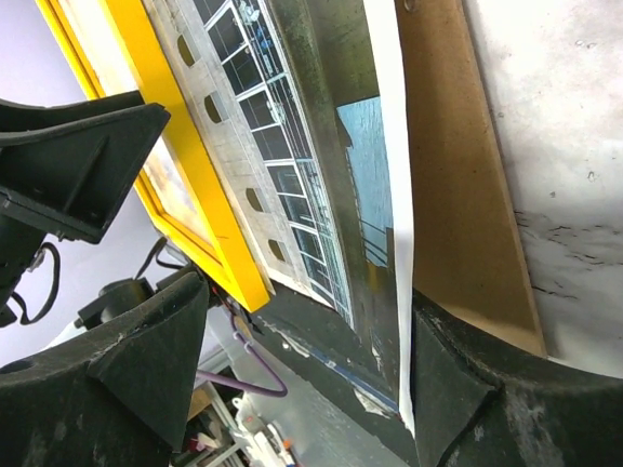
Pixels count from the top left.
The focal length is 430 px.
Judging from the image, how far is the brown backing board seen at (463, 169) from point (540, 21)?
1. 2.4 centimeters
2. 4.2 centimeters
Answer:
2
What's the depth to point (468, 345)?
1. 2.6 centimeters
2. 4.7 centimeters
3. 1.4 centimeters
4. 8.7 centimeters
Answer:
4
between point (181, 35) and the brown backing board seen at (463, 169) which is further from camera
1. point (181, 35)
2. the brown backing board seen at (463, 169)
Answer:
1
is point (567, 254) further away than 5 centimeters from cam
1. Yes
2. No
Answer:
1
What is the depth value of point (540, 21)?
1. 17.8 centimeters
2. 8.9 centimeters
3. 35.7 centimeters
Answer:
2
In terms of distance to the camera, which is greater: point (478, 47) or point (221, 222)?
1. point (221, 222)
2. point (478, 47)
Answer:
1
What is the distance between point (181, 35) and point (478, 47), measured point to point?
1. 18.5 centimeters
2. 28.8 centimeters
Answer:
1
